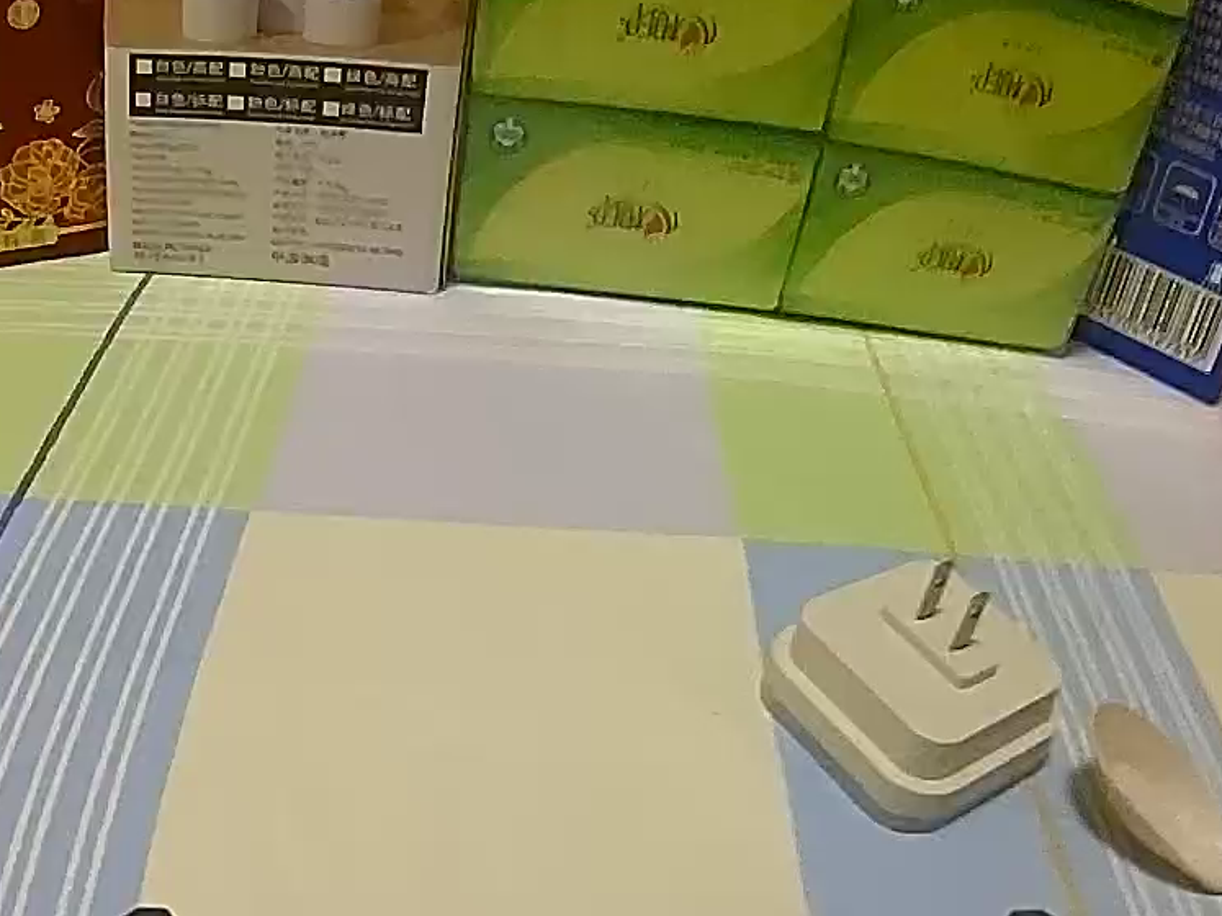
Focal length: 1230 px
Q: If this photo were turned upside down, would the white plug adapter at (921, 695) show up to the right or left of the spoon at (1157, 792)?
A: right
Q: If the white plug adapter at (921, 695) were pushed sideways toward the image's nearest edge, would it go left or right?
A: right
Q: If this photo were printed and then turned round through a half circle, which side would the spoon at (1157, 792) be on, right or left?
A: left
